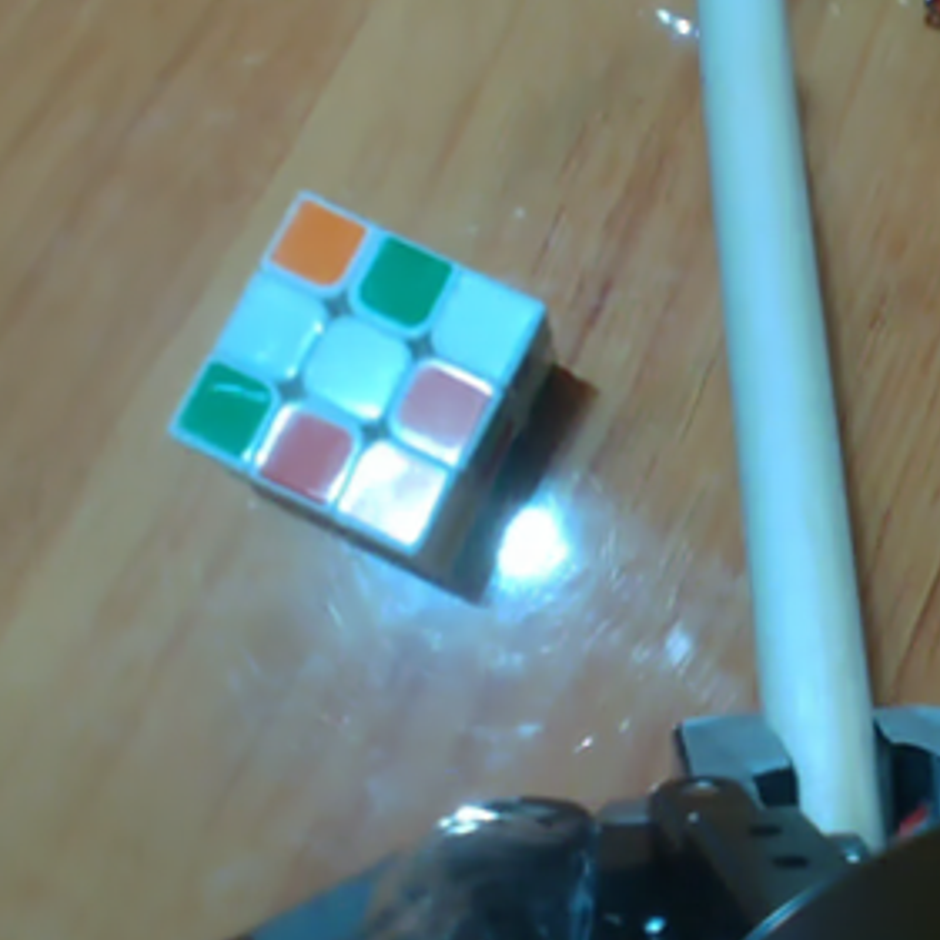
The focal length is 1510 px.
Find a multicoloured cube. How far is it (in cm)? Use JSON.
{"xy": [372, 379], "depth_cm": 28.8}
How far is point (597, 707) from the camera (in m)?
0.329
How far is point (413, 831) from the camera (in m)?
0.326
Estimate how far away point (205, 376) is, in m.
0.290
